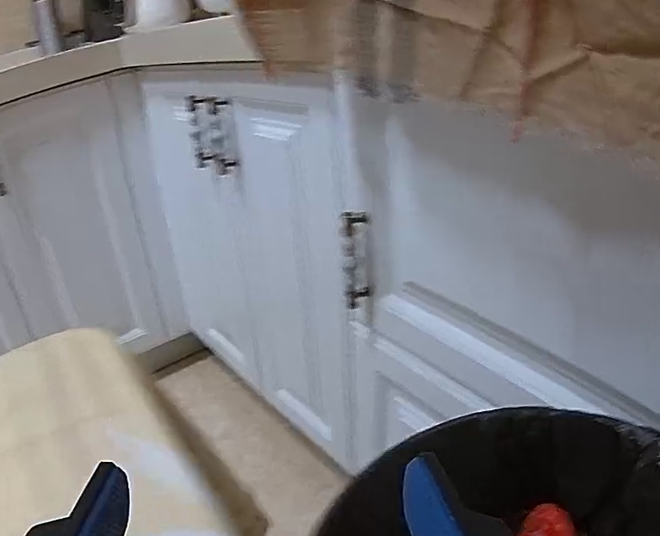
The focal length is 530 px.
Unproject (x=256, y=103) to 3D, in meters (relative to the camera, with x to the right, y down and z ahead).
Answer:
(-0.092, -0.218, 0.670)

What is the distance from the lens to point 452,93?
0.35 meters

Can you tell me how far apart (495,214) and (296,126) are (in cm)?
28.3

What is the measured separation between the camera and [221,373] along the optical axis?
1200 millimetres

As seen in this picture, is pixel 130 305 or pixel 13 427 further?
pixel 130 305

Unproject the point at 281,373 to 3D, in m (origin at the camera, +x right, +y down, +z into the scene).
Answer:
(-0.083, 0.182, 0.901)

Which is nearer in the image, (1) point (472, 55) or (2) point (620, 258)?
(1) point (472, 55)

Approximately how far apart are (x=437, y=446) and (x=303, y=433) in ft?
2.11

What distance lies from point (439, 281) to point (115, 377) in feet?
1.15

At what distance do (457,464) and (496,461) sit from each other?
2.9cm

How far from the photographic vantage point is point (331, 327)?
2.344 feet

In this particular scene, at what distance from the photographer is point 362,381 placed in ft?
2.30

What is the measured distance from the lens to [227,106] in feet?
2.36

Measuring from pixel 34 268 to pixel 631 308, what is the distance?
1.00 metres

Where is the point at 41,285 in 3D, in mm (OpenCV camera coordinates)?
(-577, 23, 953)

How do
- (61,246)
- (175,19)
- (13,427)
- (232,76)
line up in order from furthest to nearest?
(175,19)
(61,246)
(232,76)
(13,427)

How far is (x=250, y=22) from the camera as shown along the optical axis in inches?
16.84

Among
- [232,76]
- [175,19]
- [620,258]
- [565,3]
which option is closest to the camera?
[565,3]

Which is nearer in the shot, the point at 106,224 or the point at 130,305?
the point at 106,224

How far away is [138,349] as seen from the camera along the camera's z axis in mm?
1166

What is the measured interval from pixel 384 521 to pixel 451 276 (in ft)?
0.91

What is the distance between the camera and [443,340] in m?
0.55

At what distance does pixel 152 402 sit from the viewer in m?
0.24
